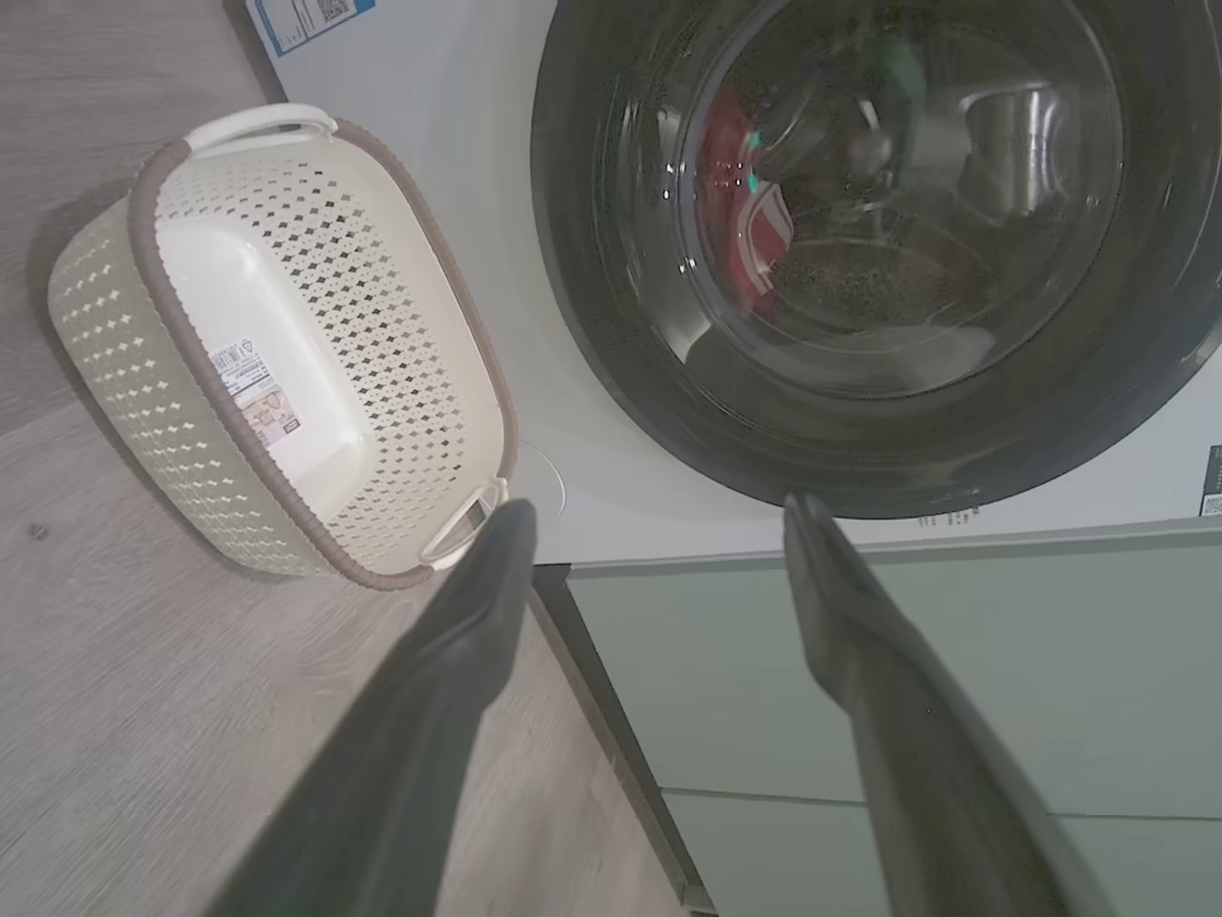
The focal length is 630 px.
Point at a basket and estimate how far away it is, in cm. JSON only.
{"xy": [267, 326], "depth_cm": 53.2}
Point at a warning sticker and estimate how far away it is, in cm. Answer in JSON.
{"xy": [246, 373], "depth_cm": 50.8}
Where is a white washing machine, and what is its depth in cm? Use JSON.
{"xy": [992, 269], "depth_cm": 49.3}
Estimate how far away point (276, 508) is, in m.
0.383
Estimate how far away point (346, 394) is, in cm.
59.4
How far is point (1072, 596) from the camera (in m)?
0.609
